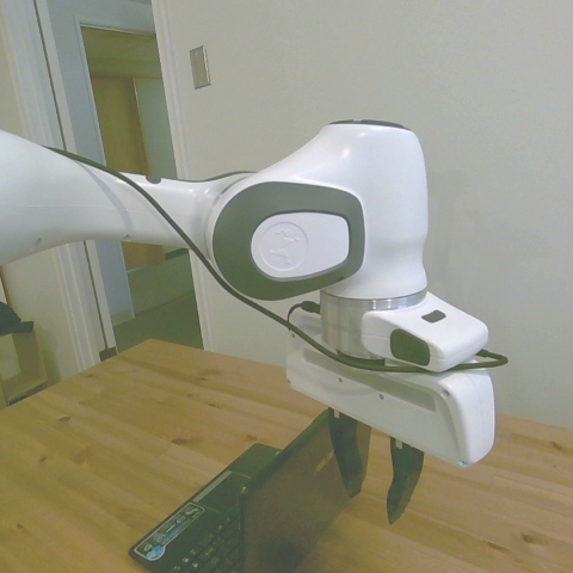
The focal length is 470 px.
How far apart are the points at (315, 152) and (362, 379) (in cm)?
19.7
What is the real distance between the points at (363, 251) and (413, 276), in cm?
5.0
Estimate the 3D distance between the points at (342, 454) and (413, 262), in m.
0.208
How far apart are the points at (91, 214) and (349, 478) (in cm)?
34.8
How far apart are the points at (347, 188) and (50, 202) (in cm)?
21.9
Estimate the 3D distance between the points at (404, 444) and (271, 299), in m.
0.173
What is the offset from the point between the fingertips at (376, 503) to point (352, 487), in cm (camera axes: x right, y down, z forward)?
-1.8, -0.7, 1.7
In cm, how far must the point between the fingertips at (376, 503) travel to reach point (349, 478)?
3.2
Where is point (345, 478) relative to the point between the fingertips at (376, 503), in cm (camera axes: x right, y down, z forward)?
-2.7, -1.9, 1.2
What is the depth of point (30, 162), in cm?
32.7
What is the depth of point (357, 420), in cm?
45.1
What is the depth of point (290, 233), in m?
0.318
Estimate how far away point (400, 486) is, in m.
0.401
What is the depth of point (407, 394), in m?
0.368
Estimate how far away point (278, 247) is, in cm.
31.9
